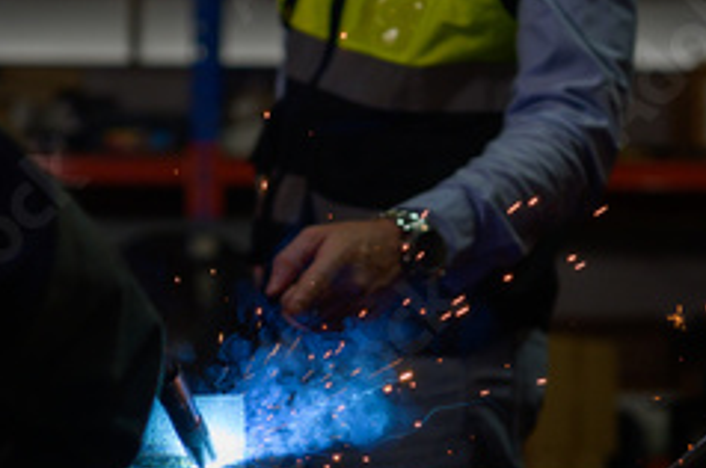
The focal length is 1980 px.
**Which is farther away in this picture, the point at (568, 155) or the welding torch? Reply in plain English.**
I'd go with the point at (568, 155).

**Which is farther away in this picture, the point at (437, 428) or the point at (51, 250)? Reply in plain English.**
I'd go with the point at (437, 428).

**Please compute the straight-line distance between the welding torch at (185, 416) and the point at (51, 250). Reply in plain English.**
Approximately 0.33 metres.

**how far away is the point at (22, 389) from the camera in this shot
Reply in plain English.**
Roughly 1.18 metres from the viewpoint.

**How far is the point at (22, 389) located from the point at (437, 428)? Reply in plain English.**
About 0.71 metres.

